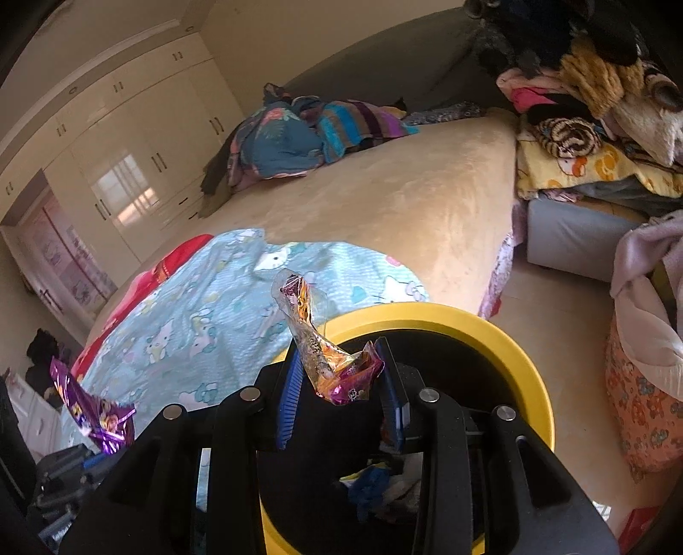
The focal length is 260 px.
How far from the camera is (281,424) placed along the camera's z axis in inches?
2.78

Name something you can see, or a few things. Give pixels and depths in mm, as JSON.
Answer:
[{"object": "yellow-rimmed bin", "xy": [504, 337], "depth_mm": 176}, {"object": "crumpled wrapper", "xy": [333, 363], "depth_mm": 106}]

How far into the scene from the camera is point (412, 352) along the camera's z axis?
249 millimetres

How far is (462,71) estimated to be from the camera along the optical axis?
85.5 centimetres

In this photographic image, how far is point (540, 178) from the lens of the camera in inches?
21.27

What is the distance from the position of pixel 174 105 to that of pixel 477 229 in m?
3.229

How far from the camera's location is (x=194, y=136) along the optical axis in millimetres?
2311

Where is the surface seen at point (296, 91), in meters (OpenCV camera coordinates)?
(-0.340, -1.501, 1.674)

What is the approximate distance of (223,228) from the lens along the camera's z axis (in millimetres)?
1033

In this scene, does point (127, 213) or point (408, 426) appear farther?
point (127, 213)

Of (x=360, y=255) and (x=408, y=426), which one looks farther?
(x=360, y=255)

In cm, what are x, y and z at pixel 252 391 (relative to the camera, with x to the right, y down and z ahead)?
(-2.9, 3.7, 7.8)

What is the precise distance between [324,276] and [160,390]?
12.78 inches

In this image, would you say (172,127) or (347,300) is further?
(172,127)

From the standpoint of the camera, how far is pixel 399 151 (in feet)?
2.579

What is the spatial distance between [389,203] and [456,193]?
14.2 cm

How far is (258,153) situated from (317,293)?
892 mm

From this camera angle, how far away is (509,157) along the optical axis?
58.9cm
